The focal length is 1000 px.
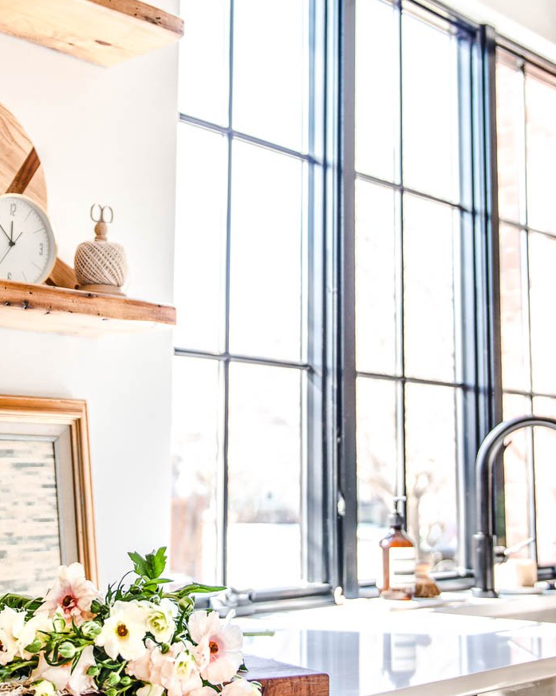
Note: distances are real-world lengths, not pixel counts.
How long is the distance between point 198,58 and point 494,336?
1.30 metres

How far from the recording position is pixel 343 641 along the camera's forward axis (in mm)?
1828

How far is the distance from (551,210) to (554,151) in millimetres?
214

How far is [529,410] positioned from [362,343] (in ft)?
2.77

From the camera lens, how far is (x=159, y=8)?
1.88 metres

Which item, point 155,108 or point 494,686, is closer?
point 494,686

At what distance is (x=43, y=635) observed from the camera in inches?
44.2

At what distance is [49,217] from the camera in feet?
5.61

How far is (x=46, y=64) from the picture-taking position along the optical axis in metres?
1.77

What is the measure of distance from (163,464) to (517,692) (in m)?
0.73

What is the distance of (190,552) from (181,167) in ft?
2.79

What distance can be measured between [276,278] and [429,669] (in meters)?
1.14

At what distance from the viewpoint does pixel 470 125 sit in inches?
124

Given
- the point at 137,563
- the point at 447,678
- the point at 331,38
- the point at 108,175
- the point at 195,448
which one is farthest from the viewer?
the point at 331,38

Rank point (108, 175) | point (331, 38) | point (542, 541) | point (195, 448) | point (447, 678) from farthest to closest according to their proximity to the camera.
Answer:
point (542, 541), point (331, 38), point (195, 448), point (108, 175), point (447, 678)

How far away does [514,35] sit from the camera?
3.29 metres

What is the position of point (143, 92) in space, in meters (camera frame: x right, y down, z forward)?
(-0.26, -0.50, 1.94)

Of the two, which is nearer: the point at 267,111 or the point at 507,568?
the point at 267,111

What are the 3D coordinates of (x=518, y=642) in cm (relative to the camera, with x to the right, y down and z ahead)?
(44, 54, 186)

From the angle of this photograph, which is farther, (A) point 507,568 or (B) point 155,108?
(A) point 507,568

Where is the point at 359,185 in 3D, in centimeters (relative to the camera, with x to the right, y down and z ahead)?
(22, -44, 273)

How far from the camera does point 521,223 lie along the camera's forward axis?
3361 mm

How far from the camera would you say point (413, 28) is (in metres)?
2.99
